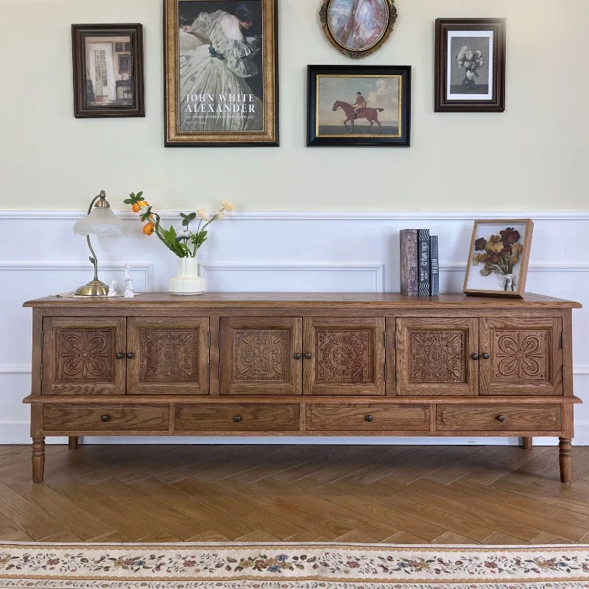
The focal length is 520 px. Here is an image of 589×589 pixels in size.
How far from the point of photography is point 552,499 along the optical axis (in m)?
2.17

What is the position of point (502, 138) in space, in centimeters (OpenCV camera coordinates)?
(113, -85, 283)

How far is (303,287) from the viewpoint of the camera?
2.88 m

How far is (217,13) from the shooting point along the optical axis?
2.81m

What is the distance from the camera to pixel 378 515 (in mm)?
2018

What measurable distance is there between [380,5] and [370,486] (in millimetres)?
2439

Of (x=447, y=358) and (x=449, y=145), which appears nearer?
(x=447, y=358)

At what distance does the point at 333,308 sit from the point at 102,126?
1.65 m

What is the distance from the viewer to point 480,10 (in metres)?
2.80

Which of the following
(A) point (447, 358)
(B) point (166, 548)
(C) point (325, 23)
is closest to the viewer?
(B) point (166, 548)

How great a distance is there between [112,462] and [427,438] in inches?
65.3

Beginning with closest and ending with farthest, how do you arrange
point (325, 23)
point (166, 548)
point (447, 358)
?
point (166, 548) < point (447, 358) < point (325, 23)

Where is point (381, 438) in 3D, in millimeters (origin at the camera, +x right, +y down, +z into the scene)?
(481, 794, 2875)

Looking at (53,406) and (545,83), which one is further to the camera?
(545,83)

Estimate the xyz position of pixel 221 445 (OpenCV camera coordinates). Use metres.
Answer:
(-0.40, 0.82, 2.86)

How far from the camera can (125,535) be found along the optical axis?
1.87 metres

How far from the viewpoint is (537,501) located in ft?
7.04

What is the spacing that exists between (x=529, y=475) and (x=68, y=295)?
2348 mm

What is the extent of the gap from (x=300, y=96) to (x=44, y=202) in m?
1.52

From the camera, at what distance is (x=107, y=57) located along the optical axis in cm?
281

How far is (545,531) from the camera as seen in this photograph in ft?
6.23

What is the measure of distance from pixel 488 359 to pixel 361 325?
0.58 m

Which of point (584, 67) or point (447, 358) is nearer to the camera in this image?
point (447, 358)
